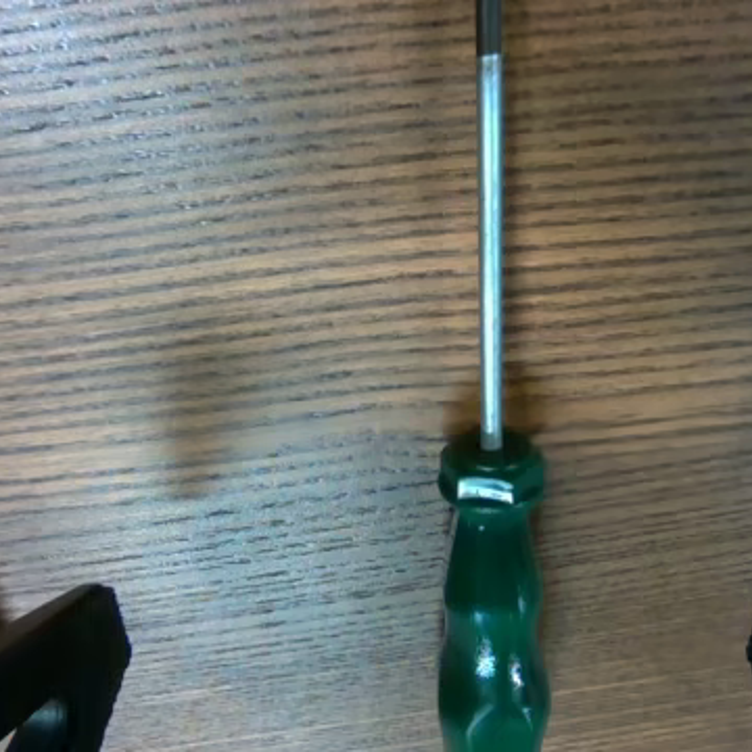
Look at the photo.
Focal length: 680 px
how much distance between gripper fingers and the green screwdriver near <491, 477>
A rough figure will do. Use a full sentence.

The green screwdriver near <491, 477> lies roughly 2 centimetres from the fingertips.

